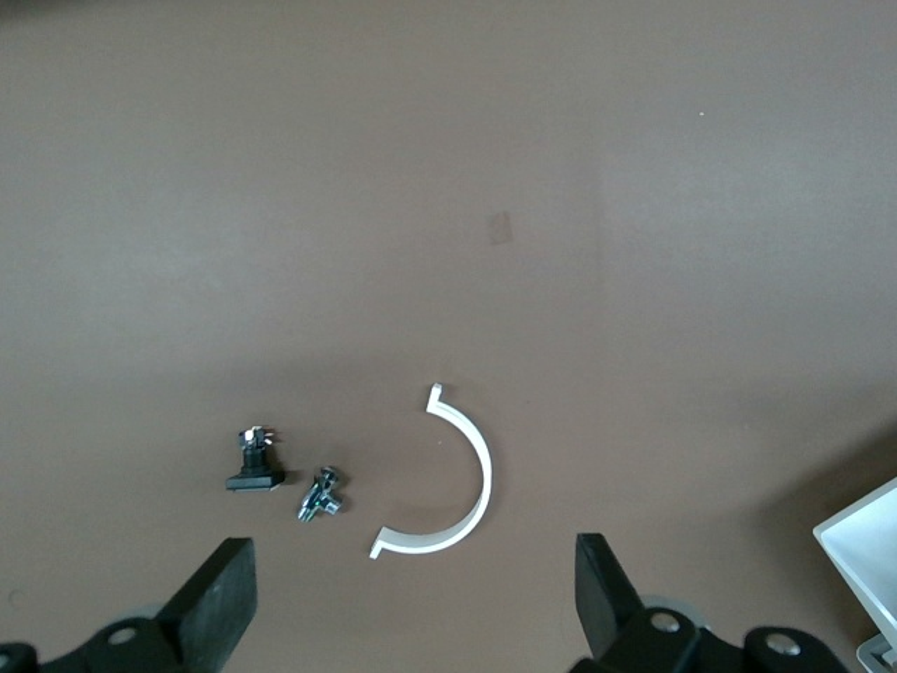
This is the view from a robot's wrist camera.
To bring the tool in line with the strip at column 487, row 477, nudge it right.
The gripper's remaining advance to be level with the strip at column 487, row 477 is thirty-eight centimetres.
